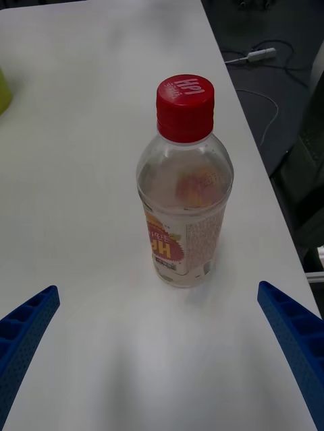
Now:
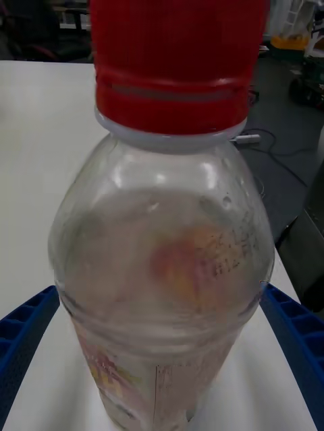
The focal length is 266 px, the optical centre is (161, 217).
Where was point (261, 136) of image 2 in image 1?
[277, 49]
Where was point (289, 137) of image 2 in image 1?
[308, 45]
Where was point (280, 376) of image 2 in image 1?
[263, 252]
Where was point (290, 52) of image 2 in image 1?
out of view
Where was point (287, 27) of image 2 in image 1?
out of view
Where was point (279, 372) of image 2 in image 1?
[262, 250]
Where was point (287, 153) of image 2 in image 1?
[305, 66]
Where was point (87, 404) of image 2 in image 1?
[147, 273]
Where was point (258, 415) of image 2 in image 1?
[247, 272]
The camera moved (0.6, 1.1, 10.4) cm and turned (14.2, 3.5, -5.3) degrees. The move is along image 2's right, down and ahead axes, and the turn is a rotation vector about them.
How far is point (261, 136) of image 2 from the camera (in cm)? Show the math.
In image 1: (277, 49)
Lens distortion: small
Corrected for the turn = (277, 49) rotated by (-14.2, -3.5, 5.3) degrees = (257, 142)
Shift in y = 142 - 136 = 6 px, too small to triangulate
Estimated depth ≈ 238.1 cm
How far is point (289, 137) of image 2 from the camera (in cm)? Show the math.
In image 1: (308, 45)
Lens distortion: small
Corrected for the turn = (308, 45) rotated by (-14.2, -3.5, 5.3) degrees = (283, 142)
Shift in x = 283 - 289 = -6 px, too small to triangulate
Estimated depth ≈ 240.1 cm
